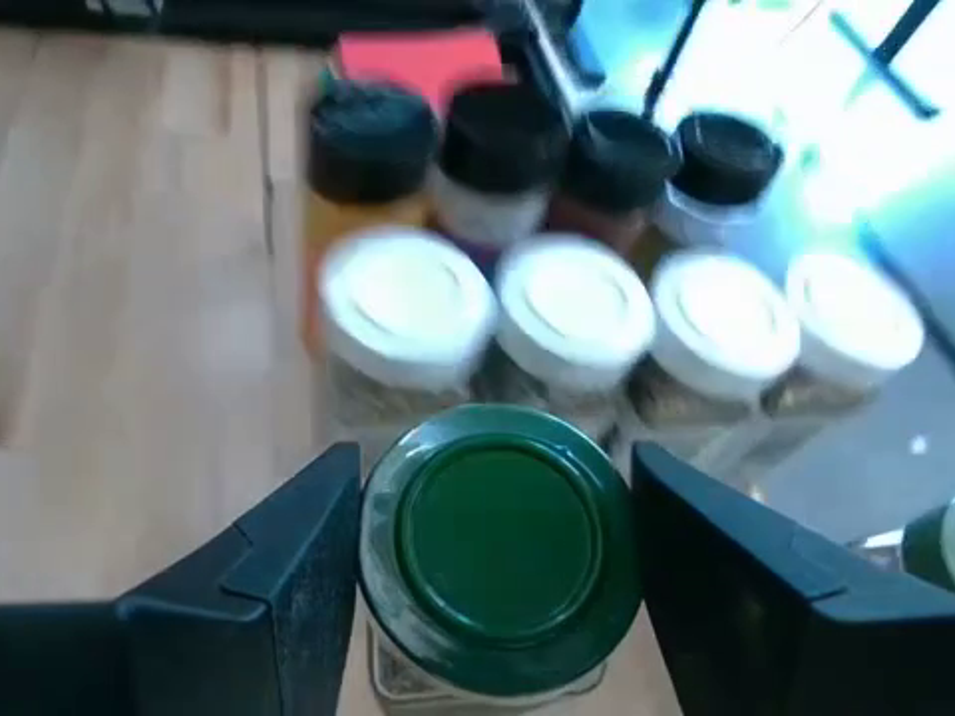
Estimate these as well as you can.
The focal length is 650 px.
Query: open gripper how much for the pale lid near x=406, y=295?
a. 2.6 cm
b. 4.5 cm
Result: b
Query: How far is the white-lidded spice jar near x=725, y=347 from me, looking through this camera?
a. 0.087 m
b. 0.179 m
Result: b
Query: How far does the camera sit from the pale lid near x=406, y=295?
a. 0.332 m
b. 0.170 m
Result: b
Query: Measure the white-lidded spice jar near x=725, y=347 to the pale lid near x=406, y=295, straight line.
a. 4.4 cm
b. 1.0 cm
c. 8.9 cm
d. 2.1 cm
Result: c
